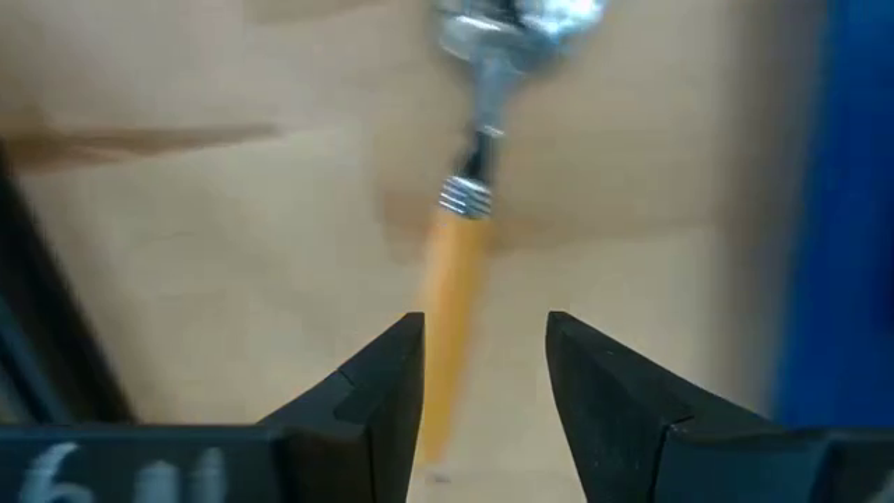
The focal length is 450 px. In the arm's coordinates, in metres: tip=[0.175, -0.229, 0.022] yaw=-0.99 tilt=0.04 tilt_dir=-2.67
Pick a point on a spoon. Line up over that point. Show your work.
Spoon: pixel (460, 266)
Going straight down, the gripper lands at: (483, 273)
Error right in the image ~ -0.007 m
Error up in the image ~ 0.004 m
Image right, in the arm's axes = (cos(yaw), sin(yaw)) = (cos(-0.99), sin(-0.99)) = (0.549, -0.836)
Image up, in the arm's axes = (-sin(yaw), cos(yaw)) = (0.836, 0.549)
Move = error right * image right + error up * image up = -0.007 * (0.549, -0.836) + 0.004 * (0.836, 0.549) = (0.000, 0.008) m
New position = tip + move = (0.175, -0.229) + (0.000, 0.008) = (0.175, -0.221) m
Length of the move = sqrt(0.000**2 + 0.008**2) = 0.008 m
Already lined up (within 0.02 m)? 0.008 < 0.02, so yes
